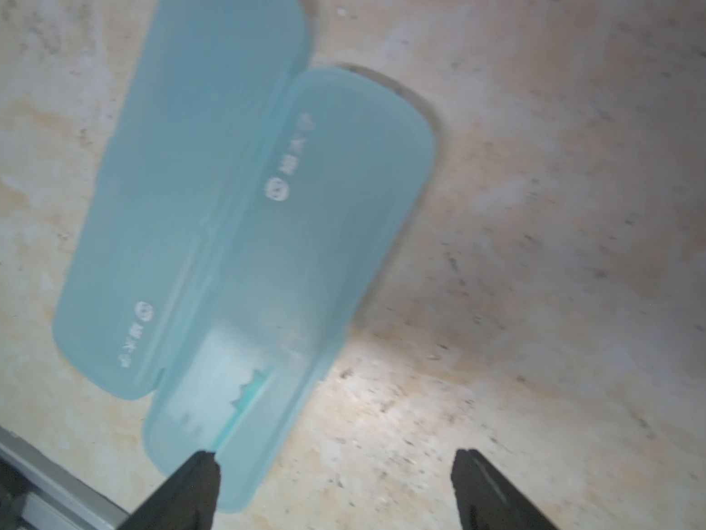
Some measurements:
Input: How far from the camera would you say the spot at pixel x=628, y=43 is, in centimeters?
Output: 13.3 cm
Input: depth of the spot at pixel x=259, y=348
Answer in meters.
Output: 0.160 m
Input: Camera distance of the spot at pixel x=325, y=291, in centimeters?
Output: 15.5 cm
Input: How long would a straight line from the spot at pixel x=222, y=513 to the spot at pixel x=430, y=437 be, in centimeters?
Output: 13.5 cm
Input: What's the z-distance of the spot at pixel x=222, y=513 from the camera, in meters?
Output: 0.175 m
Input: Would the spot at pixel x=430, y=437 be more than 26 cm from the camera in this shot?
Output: nope
